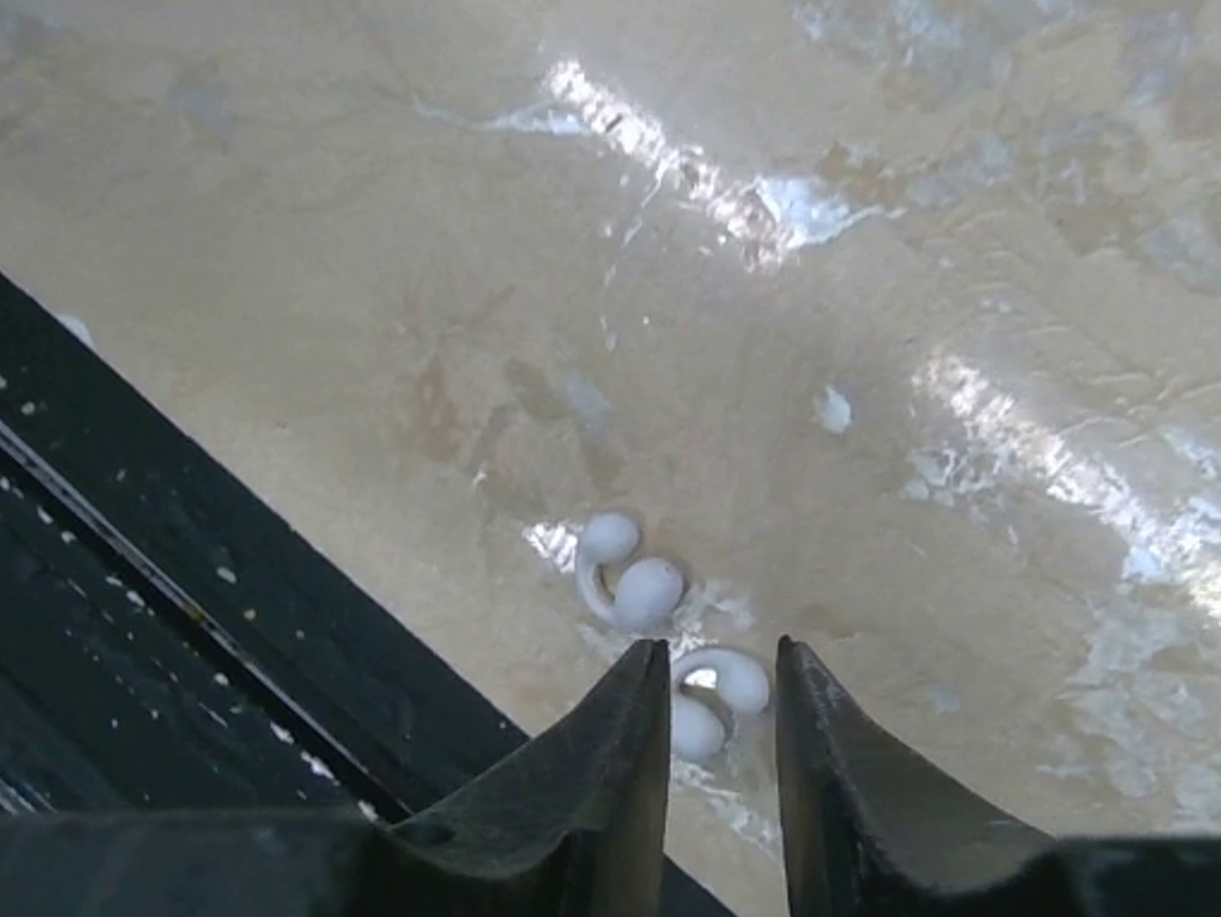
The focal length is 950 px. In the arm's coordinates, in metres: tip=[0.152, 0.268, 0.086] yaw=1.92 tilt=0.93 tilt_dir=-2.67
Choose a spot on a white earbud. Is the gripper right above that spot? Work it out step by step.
White earbud: pixel (650, 587)
Spot straight below the gripper: (775, 639)
Offset right in the image ≈ -0.027 m
Offset up in the image ≈ 0.012 m
Image right, in the arm's axes = (cos(yaw), sin(yaw)) = (cos(1.92), sin(1.92)) = (-0.342, 0.940)
Image up, in the arm's axes = (-sin(yaw), cos(yaw)) = (-0.940, -0.342)
Move = offset right · image right + offset up · image up = -0.027 · (-0.342, 0.940) + 0.012 · (-0.940, -0.342) = (-0.002, -0.029) m
Goal = tip + move = (0.152, 0.268) + (-0.002, -0.029) = (0.150, 0.239) m
Distance to move = √((-0.002)² + (-0.029)²) = 0.029 m
Lined up (within 0.02 m)? 0.029 ≥ 0.02, so no
